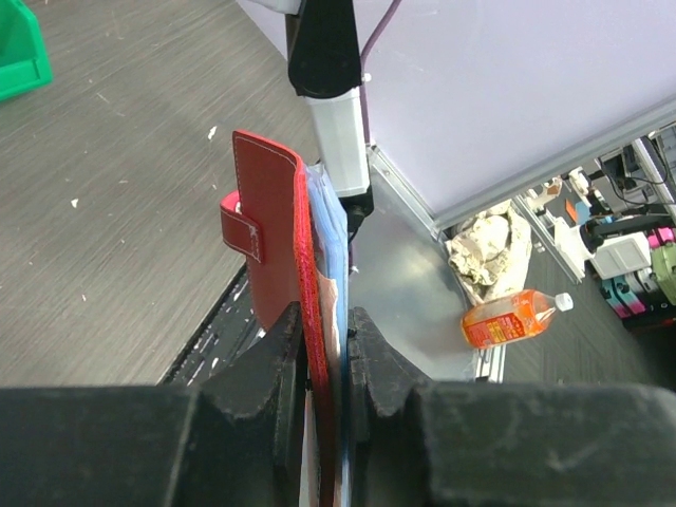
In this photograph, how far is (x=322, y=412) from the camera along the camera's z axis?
106 mm

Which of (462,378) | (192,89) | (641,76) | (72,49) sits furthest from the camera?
(462,378)

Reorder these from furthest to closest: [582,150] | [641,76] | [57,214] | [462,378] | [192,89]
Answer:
[462,378] → [582,150] → [641,76] → [192,89] → [57,214]

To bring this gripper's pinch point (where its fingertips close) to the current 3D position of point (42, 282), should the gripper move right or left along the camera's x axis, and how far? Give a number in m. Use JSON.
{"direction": "left", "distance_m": 0.282}

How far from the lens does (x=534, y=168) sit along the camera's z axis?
86.2 centimetres

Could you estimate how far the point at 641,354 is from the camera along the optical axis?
5140 millimetres

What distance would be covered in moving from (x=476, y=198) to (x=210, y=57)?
57.5 centimetres

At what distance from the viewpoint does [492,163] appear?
89.2 centimetres

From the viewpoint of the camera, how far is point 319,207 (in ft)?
0.411

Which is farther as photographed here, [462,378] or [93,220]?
[462,378]

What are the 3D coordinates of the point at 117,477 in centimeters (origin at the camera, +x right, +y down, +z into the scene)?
(-1.5, 1.5, 3.0)

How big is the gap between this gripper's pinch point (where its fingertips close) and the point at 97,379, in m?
0.386

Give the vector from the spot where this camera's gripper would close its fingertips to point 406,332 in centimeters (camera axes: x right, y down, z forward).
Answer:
(12.5, 12.0, 65.5)

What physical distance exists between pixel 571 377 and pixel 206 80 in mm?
3748

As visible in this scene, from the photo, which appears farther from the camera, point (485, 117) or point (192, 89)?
point (485, 117)

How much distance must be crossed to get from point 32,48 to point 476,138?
70.6 cm

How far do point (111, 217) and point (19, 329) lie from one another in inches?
6.03

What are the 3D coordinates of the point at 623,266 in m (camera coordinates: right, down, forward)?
(2.789, 0.129, 4.463)

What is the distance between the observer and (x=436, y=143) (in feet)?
2.957

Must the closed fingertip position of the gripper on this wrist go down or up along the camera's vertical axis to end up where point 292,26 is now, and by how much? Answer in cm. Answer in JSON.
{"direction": "up", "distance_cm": 20.7}

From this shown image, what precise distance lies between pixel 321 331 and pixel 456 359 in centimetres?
83.5

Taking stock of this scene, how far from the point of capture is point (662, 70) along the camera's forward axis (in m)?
0.698

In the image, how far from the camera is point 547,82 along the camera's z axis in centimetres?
76.1

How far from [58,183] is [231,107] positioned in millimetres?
305

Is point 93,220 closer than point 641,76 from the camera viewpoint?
Yes

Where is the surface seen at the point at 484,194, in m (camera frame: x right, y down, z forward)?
(0.299, -0.120, 0.937)

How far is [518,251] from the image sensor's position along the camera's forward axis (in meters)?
1.047
